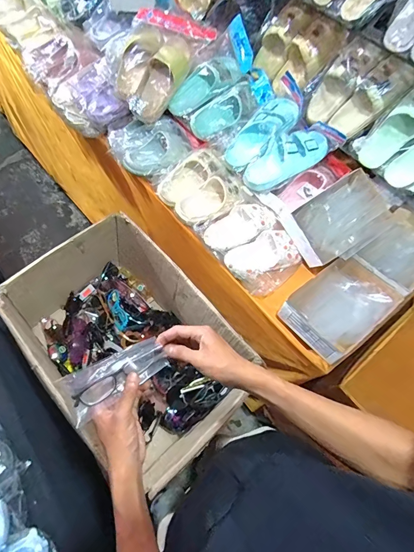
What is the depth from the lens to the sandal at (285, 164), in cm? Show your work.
Opposite edges: (243, 182), (324, 135)
True span across the line of sight: about 25.9 cm
Span in the image = sqrt((324 - 243)^2 + (182 - 135)^2) = 94 px
Focal length: about 330 px
Depth = focal length * true span / span in the image = 330 * 25.9 / 94 = 90.9 cm
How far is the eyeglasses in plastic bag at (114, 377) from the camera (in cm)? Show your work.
Opposite edges: (71, 400), (166, 356)
True span across the line of sight: about 14.8 cm
Span in the image = sqrt((166 - 71)^2 + (400 - 356)^2) = 105 px
Depth = focal length * true span / span in the image = 330 * 14.8 / 105 = 46.5 cm
